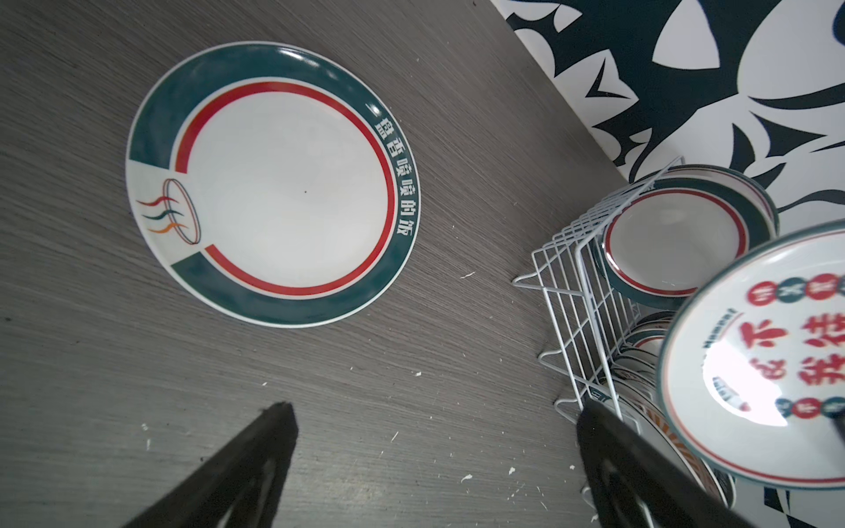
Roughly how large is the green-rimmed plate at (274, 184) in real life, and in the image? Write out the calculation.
Physical span ≈ 19.0 cm
Opposite edges: (177, 280), (368, 88)
Span in the image = √((368 − 177)² + (280 − 88)²) = 271 px
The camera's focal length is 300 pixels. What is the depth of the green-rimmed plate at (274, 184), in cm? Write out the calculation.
Distance = focal length × physical span / span in the image = 300 × 19.0 / 271 = 21.0 cm
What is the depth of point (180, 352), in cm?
20.1
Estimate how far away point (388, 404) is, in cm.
28.2
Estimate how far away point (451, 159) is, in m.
0.342
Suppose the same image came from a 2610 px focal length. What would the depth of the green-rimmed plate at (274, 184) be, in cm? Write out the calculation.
Distance = focal length × physical span / span in the image = 2610 × 19.0 / 271 = 183.0 cm
